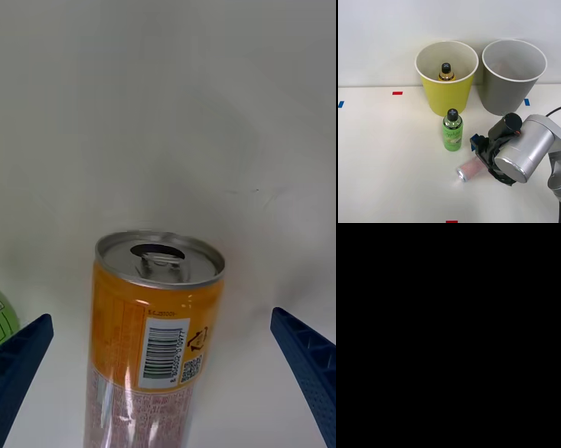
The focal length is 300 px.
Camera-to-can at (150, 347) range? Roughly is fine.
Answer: The depth is 102mm.
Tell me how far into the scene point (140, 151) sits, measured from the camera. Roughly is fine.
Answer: 137mm or so.
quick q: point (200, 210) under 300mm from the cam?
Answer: Yes.
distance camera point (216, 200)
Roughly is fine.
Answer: Roughly 136mm from the viewpoint.
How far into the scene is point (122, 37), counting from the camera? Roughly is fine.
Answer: It's about 126mm away.
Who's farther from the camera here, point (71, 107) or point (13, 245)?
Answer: Looks like point (13, 245).
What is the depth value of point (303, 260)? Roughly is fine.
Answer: Point (303, 260) sits about 134mm away.
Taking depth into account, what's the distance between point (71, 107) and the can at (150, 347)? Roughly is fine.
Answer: My estimate is 110mm.
